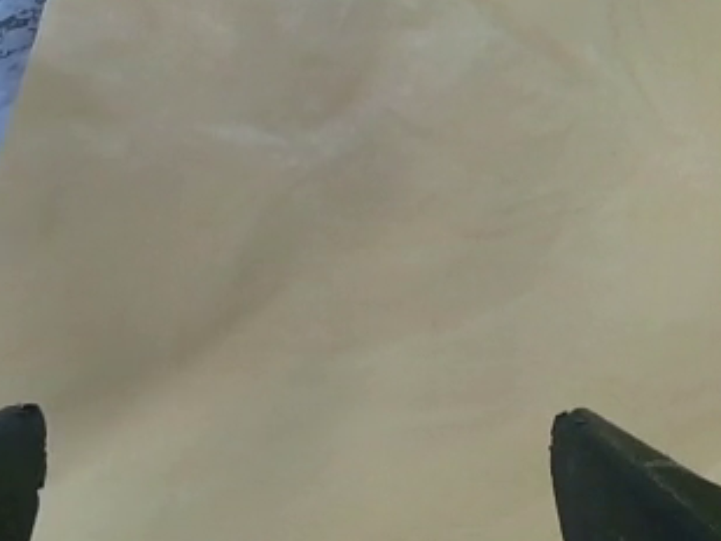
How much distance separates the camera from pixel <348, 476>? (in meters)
roughly 0.248 m

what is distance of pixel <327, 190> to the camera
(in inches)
roughly 8.2 in

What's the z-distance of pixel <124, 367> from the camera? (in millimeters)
roughly 212 mm

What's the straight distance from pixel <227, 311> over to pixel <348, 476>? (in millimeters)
roughly 64 mm

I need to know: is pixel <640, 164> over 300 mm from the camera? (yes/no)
no

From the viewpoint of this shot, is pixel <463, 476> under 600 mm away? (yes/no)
yes

